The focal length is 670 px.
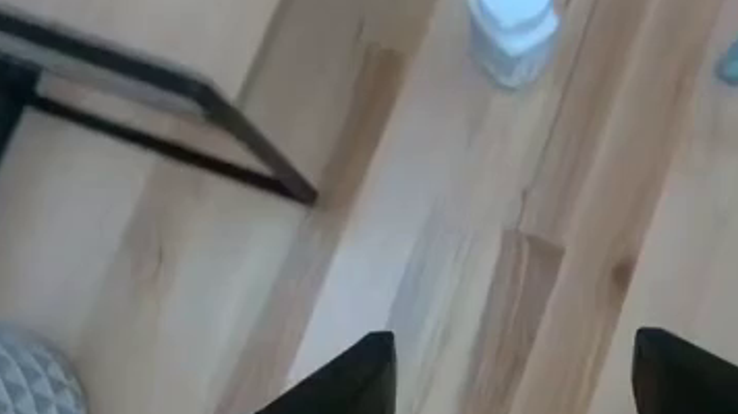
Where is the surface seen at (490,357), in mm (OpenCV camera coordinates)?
(73, 90, 391)

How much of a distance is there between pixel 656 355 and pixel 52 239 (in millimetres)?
424

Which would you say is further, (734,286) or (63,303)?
(63,303)

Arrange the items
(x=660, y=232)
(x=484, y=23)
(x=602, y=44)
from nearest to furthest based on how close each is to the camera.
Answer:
(x=484, y=23) → (x=660, y=232) → (x=602, y=44)

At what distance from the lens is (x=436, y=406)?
38.9cm

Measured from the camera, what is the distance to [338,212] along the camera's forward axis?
1.385 ft

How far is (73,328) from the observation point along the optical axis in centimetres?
43.0

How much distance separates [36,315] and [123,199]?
0.288ft

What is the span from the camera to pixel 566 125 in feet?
1.35

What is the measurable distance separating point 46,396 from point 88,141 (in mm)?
162

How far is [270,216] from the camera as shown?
16.83 inches

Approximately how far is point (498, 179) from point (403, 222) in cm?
6.5

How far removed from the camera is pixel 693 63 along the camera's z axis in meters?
0.41

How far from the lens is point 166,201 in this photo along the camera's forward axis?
439 mm

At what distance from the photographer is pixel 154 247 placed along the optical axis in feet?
1.42

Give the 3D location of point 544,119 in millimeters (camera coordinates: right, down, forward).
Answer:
(111, -55, 416)

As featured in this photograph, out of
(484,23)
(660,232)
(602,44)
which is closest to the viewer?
(484,23)

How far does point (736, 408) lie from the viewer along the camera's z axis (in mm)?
70

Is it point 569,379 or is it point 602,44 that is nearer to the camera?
point 569,379

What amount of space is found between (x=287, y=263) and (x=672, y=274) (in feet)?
0.77

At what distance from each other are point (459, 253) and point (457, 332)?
1.88 inches

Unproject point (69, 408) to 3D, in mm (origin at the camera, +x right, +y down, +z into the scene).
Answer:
(-167, 115, 395)
